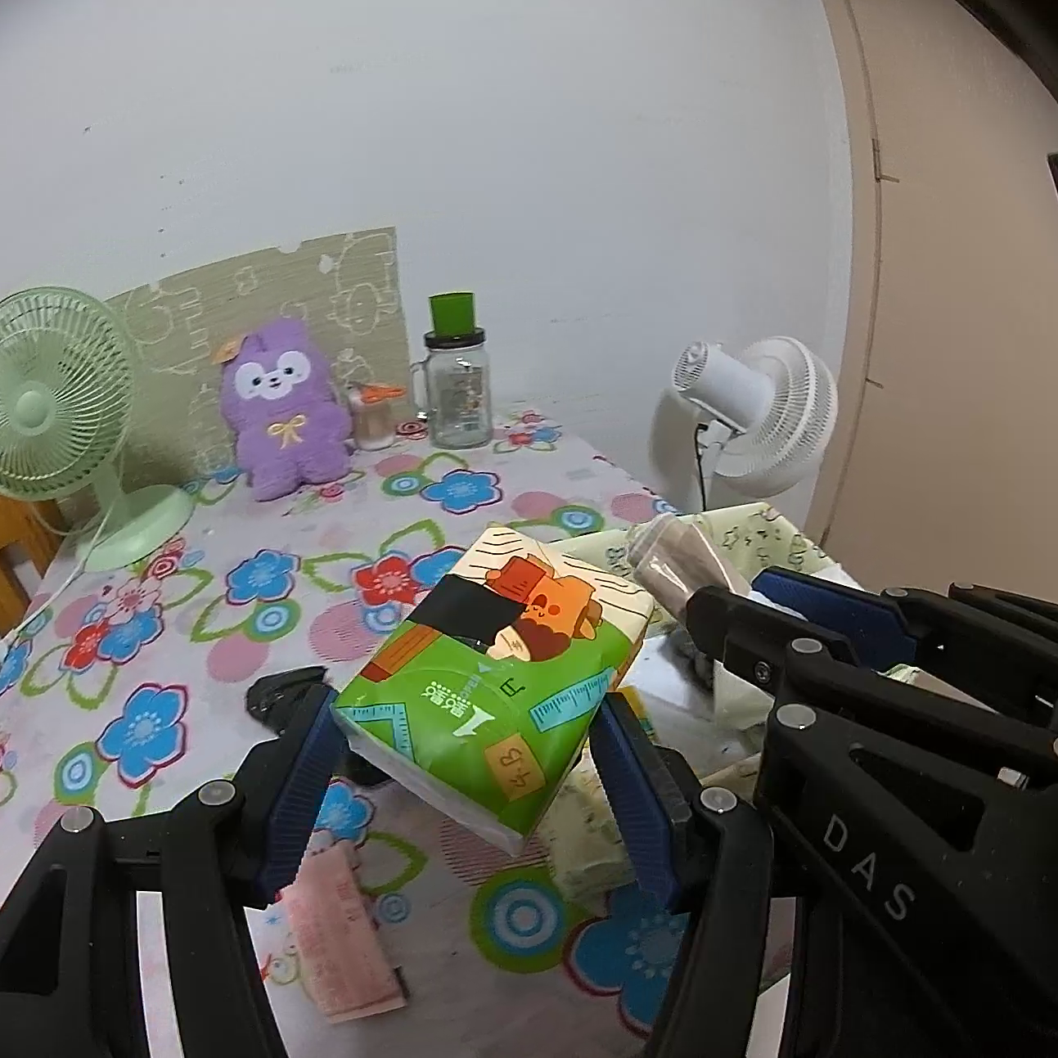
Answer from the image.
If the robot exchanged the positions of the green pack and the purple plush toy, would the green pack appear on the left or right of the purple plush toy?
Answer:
left
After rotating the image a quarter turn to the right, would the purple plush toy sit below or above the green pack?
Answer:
above
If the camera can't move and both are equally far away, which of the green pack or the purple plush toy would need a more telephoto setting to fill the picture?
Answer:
the green pack
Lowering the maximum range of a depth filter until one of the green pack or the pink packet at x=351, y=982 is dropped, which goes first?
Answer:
the pink packet
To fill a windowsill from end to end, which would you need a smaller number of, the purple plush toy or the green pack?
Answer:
the purple plush toy
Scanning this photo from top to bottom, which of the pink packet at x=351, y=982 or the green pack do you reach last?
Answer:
the pink packet
